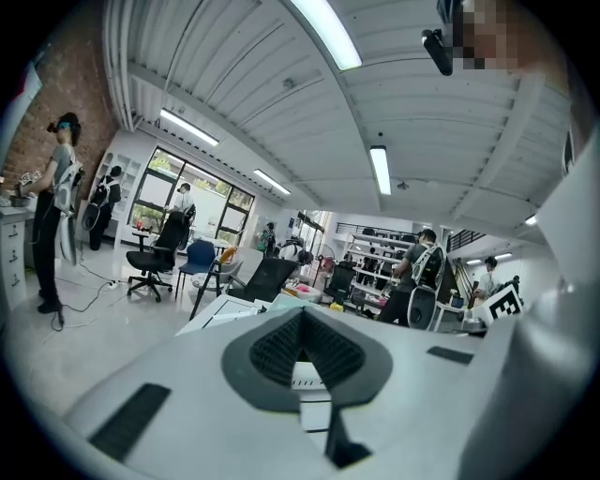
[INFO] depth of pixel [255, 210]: 4.41 m.
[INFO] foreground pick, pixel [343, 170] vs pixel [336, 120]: Pixel [336, 120].
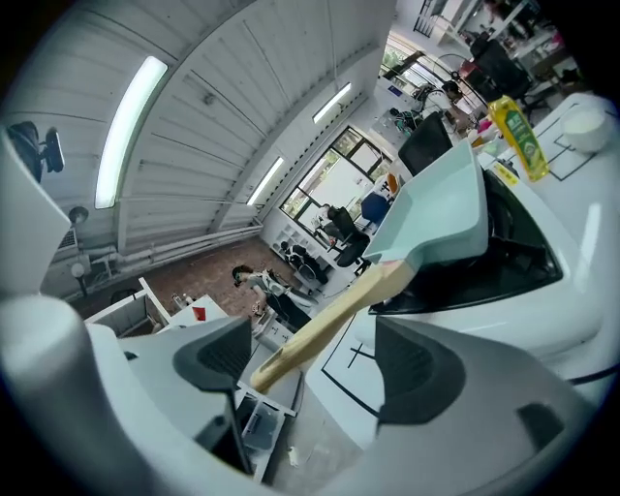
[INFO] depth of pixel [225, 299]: 2.18 m.
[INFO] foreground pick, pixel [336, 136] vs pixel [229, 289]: Pixel [229, 289].
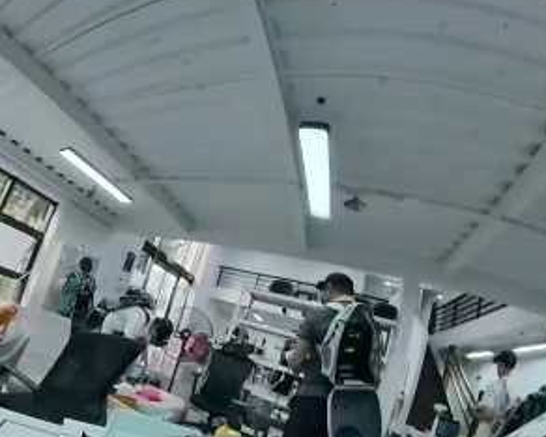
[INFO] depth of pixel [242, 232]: 4.44 m.
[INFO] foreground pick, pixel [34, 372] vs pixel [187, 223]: Pixel [34, 372].
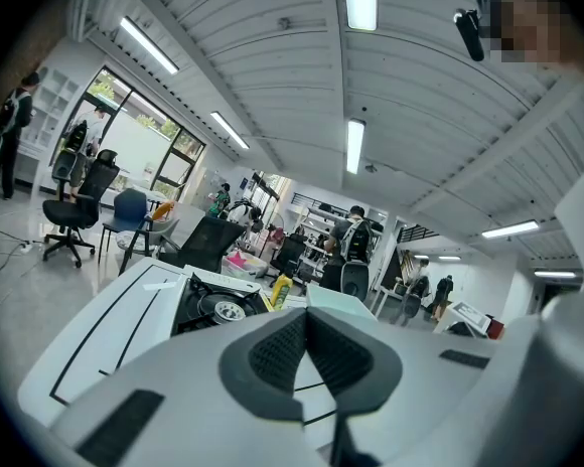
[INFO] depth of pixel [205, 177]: 3.73 m.
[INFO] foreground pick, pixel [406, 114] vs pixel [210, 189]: Pixel [406, 114].
